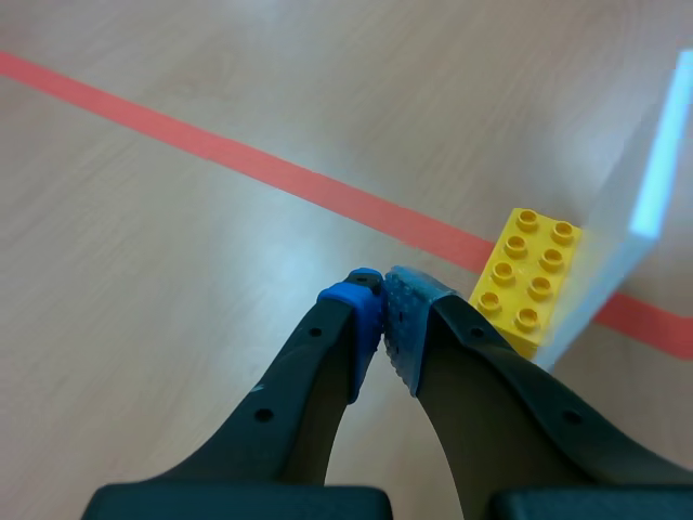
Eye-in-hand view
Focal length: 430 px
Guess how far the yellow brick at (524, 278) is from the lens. 18.6 cm
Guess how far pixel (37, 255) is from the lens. 23.7 cm
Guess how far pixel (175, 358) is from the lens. 20.0 cm
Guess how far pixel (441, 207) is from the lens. 23.3 cm
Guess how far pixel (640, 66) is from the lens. 28.1 cm
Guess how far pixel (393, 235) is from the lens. 22.6 cm
